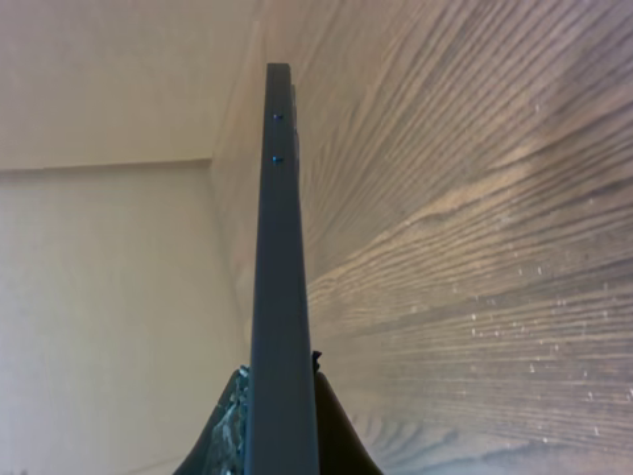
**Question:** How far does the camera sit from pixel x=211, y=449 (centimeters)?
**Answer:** 6.1 cm.

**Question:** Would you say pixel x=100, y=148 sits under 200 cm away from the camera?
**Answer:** Yes.

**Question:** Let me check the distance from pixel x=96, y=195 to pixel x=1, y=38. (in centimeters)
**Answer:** 43.8 cm.

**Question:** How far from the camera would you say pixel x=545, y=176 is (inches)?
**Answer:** 9.2 in.

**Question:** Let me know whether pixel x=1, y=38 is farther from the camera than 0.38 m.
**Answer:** Yes.

